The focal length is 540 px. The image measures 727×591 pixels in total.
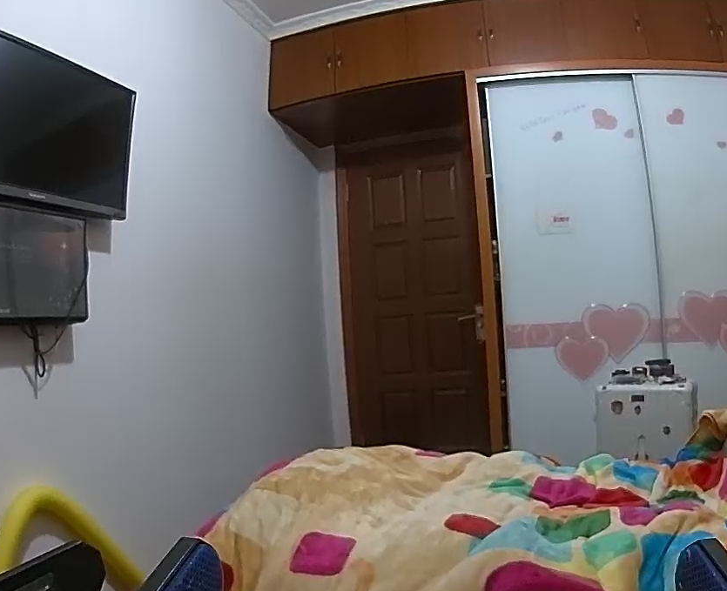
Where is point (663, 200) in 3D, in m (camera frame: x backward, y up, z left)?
(-1.979, 0.444, -1.215)

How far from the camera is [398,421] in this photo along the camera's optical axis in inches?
114.89

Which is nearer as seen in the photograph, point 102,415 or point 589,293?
point 102,415

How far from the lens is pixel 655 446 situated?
5.151ft

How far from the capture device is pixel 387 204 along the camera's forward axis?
10.003 feet

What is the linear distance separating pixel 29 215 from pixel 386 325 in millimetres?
2097

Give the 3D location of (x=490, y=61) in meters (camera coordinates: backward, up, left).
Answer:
(-2.262, 1.093, -0.531)

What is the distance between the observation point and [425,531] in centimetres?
71.9

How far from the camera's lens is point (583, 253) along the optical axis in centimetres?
210.0

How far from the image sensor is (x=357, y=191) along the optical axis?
3128 millimetres

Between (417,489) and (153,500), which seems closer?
(417,489)

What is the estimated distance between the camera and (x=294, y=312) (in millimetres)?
2759

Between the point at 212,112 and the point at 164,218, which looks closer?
the point at 164,218

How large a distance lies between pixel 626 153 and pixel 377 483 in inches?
71.91

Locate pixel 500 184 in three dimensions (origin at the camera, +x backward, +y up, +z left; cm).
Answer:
(-225.1, 49.0, -57.2)

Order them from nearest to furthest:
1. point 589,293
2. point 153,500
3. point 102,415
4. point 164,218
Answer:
1. point 102,415
2. point 153,500
3. point 164,218
4. point 589,293

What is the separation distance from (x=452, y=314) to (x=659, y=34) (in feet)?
5.919

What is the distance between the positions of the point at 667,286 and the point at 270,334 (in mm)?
1769

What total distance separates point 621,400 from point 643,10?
1820 mm

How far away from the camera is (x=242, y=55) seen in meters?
2.394

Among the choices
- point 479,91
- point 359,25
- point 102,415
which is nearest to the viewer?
point 102,415

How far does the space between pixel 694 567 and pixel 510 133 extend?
2.369m

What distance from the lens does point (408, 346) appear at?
2.935 metres
